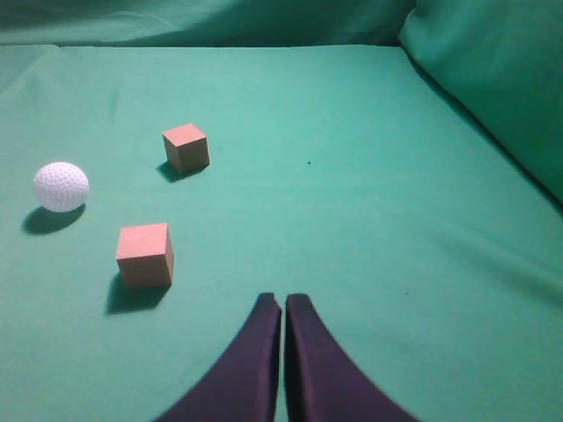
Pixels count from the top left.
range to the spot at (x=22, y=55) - 0.61m.
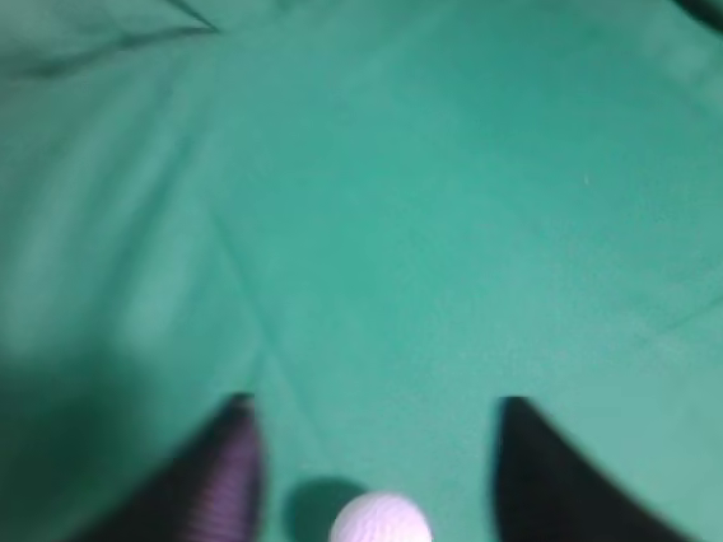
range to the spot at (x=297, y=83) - 0.49m.
